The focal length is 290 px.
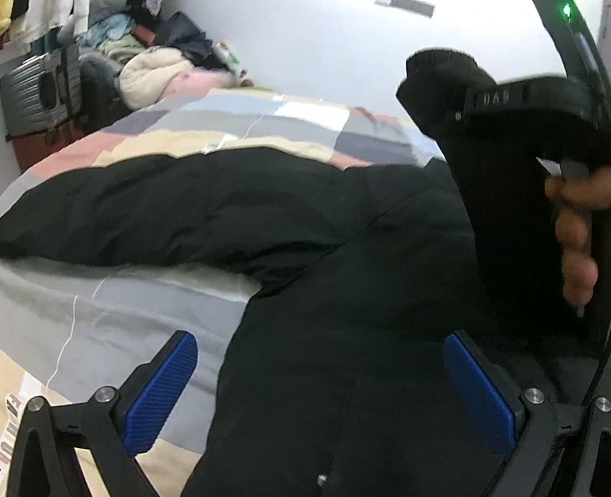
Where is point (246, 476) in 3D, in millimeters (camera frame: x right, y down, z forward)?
(-36, 130, 128)

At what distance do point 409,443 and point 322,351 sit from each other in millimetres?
93

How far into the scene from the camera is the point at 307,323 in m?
0.227

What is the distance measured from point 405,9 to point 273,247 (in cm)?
175.8

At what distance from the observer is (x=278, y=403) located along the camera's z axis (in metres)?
0.170

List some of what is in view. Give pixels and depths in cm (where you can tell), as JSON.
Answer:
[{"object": "suitcase", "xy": [33, 93]}, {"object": "black jacket", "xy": [323, 363], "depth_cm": 19.7}, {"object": "black coat", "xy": [275, 230], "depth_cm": 27.0}, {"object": "bed", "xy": [85, 297], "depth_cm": 22.8}]

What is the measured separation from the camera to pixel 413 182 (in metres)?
0.396

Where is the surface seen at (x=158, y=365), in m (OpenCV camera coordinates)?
(-0.049, 0.038, 0.082)

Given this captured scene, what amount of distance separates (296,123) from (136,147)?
0.368 m

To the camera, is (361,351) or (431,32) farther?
(431,32)

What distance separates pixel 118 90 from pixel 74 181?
1424mm

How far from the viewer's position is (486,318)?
0.233m

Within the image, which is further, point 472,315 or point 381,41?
point 381,41

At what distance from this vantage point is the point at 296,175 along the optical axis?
0.329 metres

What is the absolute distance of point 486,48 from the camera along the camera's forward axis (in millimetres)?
1197

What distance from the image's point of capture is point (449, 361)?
0.322 ft

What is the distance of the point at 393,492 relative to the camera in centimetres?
11.9

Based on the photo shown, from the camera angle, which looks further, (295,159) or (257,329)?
(295,159)
